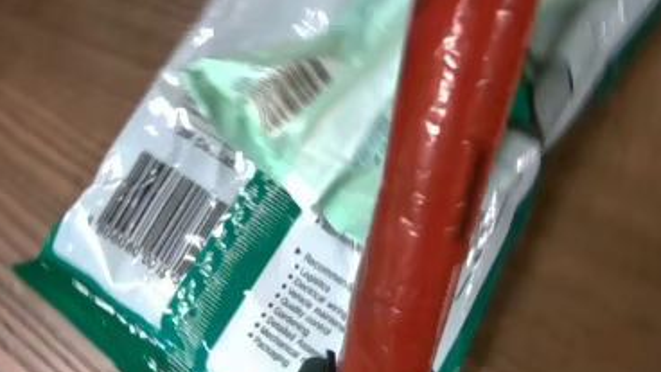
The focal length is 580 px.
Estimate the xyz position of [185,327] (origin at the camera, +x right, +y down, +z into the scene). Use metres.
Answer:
(-0.044, 0.044, 0.184)

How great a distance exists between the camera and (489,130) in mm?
61

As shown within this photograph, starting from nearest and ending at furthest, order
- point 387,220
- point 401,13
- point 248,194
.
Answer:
point 387,220, point 401,13, point 248,194

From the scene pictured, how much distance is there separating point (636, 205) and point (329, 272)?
91mm

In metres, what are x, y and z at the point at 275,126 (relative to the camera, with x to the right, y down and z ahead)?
(-0.014, -0.016, 0.155)

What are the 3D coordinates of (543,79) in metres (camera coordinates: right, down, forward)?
(0.057, -0.028, 0.151)

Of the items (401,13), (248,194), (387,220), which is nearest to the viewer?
(387,220)

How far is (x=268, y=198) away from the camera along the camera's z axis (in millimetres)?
183

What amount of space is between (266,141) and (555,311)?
0.311 ft

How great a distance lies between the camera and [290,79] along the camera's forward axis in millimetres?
152

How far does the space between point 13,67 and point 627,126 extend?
0.232 m

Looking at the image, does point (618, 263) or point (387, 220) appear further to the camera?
point (618, 263)

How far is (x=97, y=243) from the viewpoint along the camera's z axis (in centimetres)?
19.5

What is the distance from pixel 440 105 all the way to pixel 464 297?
0.345 ft

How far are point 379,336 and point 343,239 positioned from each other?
105 millimetres

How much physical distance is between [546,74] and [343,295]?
8.4 cm

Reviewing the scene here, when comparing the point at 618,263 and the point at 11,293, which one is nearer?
the point at 618,263

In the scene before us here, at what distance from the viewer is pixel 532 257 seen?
6.61 inches

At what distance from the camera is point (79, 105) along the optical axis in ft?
0.752

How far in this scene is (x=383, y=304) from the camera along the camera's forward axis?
0.069m

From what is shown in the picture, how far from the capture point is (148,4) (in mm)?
227

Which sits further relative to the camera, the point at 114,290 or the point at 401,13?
the point at 114,290

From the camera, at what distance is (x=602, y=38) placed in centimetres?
15.2
